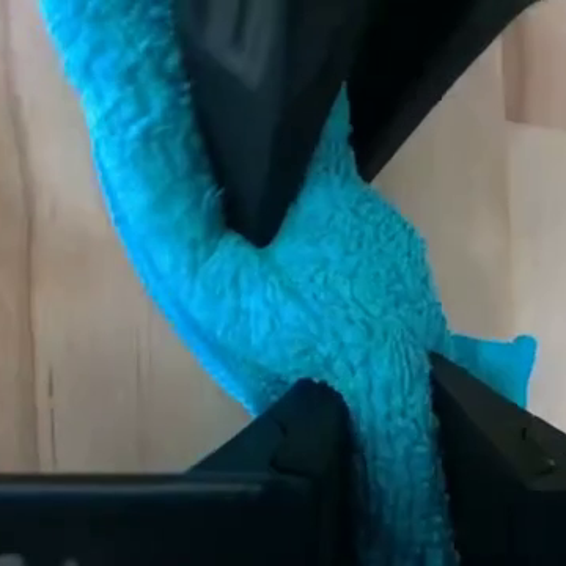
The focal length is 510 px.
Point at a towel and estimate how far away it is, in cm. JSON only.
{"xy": [315, 307], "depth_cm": 9.2}
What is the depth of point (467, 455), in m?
0.072
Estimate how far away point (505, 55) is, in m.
0.143
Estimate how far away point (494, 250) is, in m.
0.141
